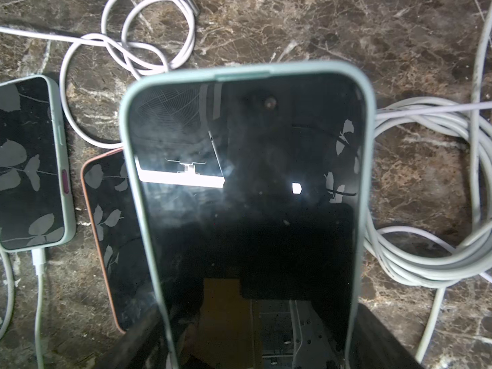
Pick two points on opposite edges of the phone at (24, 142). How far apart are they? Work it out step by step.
Physical size ≈ 15.5 cm
Opposite edges: (17, 79), (37, 247)
Size in the image = √((37 − 17)² + (247 − 79)²) = 169 px
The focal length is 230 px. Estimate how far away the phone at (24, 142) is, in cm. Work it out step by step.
Depth = focal length × physical size / size in the image = 230 × 15.5 / 169 = 21.1 cm
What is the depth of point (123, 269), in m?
0.202
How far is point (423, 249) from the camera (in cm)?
18.0
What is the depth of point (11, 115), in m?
0.219
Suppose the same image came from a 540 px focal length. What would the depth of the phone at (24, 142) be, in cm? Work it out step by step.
Depth = focal length × physical size / size in the image = 540 × 15.5 / 169 = 49.5 cm
